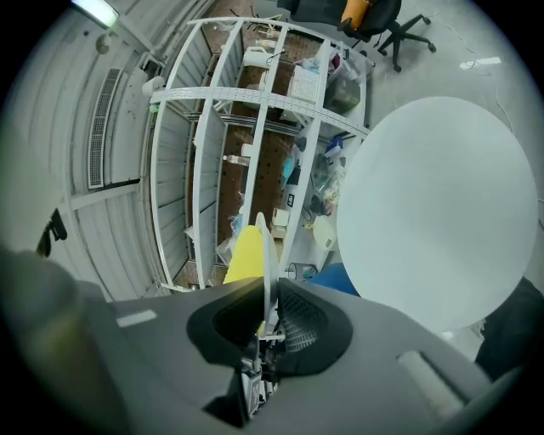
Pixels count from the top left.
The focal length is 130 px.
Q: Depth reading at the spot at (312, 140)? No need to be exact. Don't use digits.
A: Eighty-eight centimetres
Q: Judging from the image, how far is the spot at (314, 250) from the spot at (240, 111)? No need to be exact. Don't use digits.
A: One hundred eighty centimetres
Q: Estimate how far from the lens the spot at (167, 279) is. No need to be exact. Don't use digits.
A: One hundred thirteen centimetres
